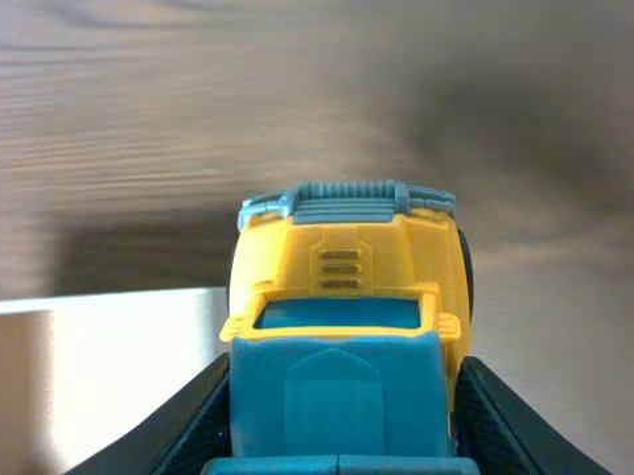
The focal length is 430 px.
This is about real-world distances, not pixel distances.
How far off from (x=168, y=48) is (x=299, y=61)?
0.108 m

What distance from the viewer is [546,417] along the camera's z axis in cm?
25.5

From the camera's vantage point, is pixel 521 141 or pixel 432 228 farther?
pixel 521 141

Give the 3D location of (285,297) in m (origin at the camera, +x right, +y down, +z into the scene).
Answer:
(-0.007, 0.013, 0.096)

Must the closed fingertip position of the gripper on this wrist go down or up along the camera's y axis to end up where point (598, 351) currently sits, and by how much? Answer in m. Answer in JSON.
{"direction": "down", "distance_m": 0.036}

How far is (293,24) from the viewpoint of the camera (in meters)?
0.320

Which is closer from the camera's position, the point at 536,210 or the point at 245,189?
the point at 536,210

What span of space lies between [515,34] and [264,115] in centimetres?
18.4

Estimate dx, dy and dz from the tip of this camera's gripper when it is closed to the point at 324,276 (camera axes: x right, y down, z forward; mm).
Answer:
(-5, -26, 2)

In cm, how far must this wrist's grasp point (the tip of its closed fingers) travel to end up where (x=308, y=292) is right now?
2.4

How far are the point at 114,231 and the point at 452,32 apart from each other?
0.288 m

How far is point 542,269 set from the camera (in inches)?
10.40

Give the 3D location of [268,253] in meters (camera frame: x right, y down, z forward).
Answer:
(-0.011, 0.004, 0.100)

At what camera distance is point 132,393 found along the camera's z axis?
318 millimetres

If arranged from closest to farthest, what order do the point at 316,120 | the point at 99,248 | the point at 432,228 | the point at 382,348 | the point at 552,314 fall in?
the point at 382,348, the point at 432,228, the point at 552,314, the point at 316,120, the point at 99,248

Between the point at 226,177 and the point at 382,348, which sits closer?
the point at 382,348

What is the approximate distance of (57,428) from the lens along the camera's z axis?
0.329 metres

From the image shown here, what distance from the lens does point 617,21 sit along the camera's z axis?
0.268 m

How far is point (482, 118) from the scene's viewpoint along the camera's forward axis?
28.2cm

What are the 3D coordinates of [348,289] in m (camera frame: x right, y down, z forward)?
(0.007, 0.012, 0.096)

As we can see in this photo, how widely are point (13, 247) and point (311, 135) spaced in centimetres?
25.4

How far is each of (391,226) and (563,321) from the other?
217mm

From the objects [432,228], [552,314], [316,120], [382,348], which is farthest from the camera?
[316,120]

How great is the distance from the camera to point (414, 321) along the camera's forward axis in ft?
0.295

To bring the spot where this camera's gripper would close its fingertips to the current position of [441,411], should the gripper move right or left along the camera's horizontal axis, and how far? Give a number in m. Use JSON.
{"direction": "right", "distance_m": 0.017}

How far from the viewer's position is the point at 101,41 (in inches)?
14.01

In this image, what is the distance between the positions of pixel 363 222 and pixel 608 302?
0.233 metres
